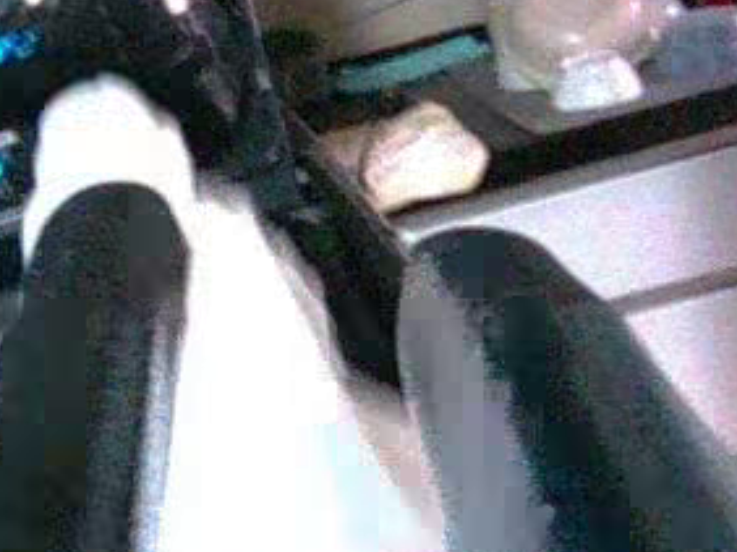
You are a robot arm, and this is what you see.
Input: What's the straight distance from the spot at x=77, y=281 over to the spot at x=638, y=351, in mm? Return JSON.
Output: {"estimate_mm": 42}
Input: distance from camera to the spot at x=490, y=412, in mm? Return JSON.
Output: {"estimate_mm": 81}
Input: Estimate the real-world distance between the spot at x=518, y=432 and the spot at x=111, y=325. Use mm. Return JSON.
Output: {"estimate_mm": 29}
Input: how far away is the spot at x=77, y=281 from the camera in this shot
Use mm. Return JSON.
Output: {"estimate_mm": 80}
